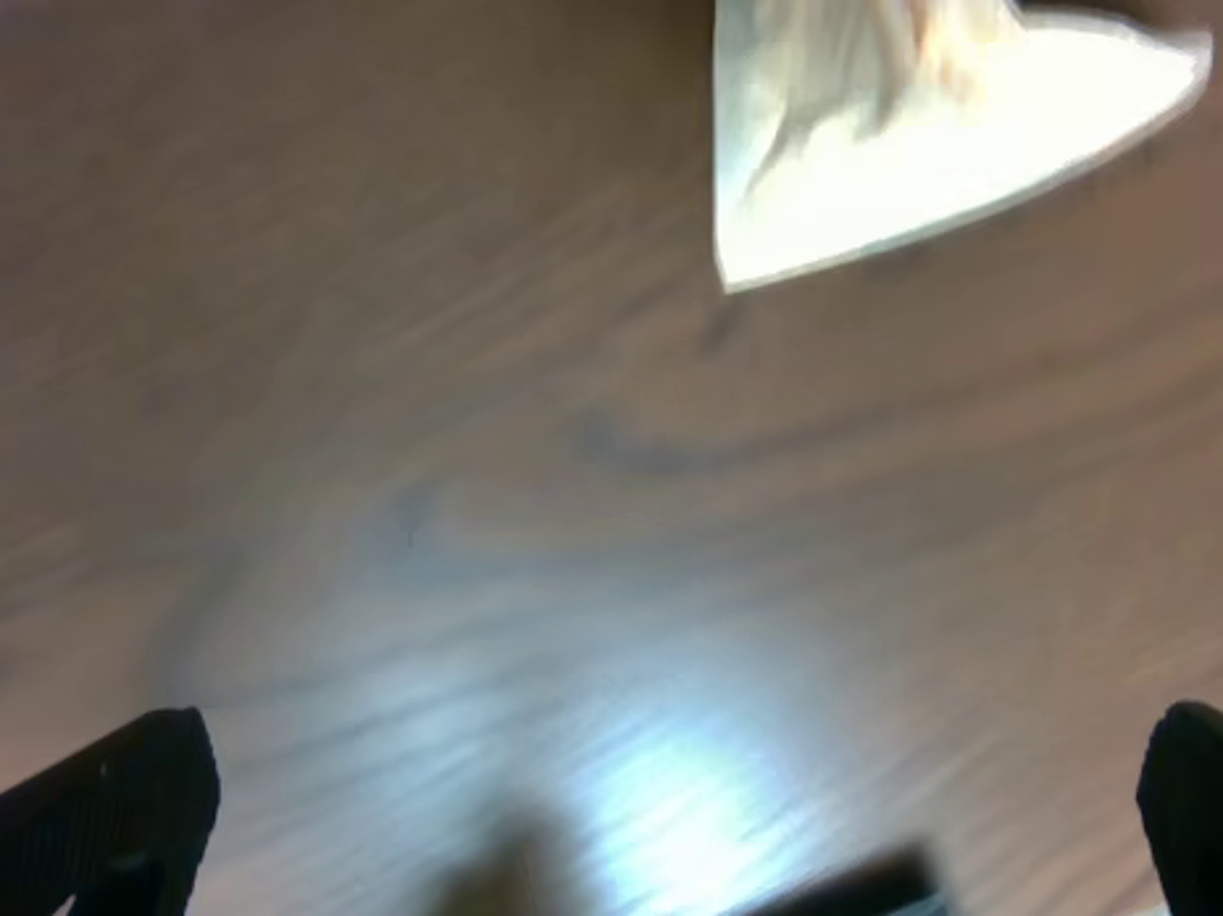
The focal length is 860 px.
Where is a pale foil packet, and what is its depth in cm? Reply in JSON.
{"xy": [911, 109], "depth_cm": 23.9}
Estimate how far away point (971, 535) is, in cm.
30.3
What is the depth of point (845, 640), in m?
0.305
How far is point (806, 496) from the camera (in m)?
0.297
